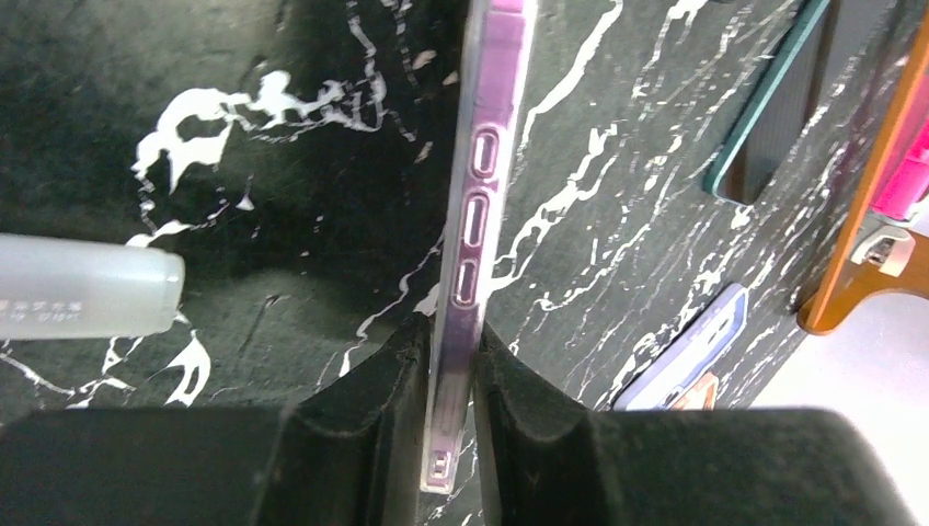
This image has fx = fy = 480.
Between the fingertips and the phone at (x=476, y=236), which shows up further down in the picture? In the picture, the fingertips appear further down.
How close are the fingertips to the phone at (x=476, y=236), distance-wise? Around 0.061 metres, I'd say.
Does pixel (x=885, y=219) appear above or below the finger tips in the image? In the image, pixel (x=885, y=219) is above the finger tips.
